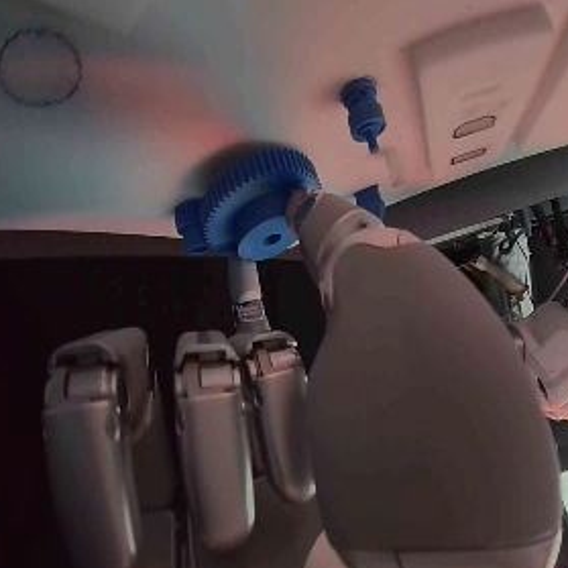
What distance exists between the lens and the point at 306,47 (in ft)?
0.247

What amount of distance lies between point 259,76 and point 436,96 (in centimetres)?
7.2

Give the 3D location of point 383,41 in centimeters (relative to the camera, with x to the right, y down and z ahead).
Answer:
(3.1, -6.6, 7.5)

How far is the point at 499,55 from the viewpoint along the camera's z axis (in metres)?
0.069

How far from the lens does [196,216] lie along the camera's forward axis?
5.74 inches

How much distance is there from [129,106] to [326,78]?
0.225 feet

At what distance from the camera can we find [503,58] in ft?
0.230

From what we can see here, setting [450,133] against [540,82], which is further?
[450,133]

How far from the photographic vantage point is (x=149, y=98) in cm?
7.8

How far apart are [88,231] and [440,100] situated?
0.188 meters

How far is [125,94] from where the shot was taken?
0.239 ft

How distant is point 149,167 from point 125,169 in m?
0.011

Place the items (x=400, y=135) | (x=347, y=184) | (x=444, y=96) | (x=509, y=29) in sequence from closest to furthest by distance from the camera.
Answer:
(x=509, y=29) → (x=444, y=96) → (x=400, y=135) → (x=347, y=184)

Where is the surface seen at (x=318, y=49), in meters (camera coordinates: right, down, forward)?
(0.009, -0.060, 0.077)

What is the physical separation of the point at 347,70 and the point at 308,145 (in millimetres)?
46

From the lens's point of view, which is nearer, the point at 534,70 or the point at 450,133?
the point at 534,70

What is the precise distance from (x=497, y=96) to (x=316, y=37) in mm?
91

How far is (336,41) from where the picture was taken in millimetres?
74

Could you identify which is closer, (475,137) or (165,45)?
(165,45)

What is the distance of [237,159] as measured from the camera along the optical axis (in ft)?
0.424

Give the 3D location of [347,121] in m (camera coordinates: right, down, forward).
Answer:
(0.028, -0.061, 0.118)

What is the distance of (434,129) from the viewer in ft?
0.380

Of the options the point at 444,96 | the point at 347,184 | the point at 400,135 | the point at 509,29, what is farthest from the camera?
the point at 347,184
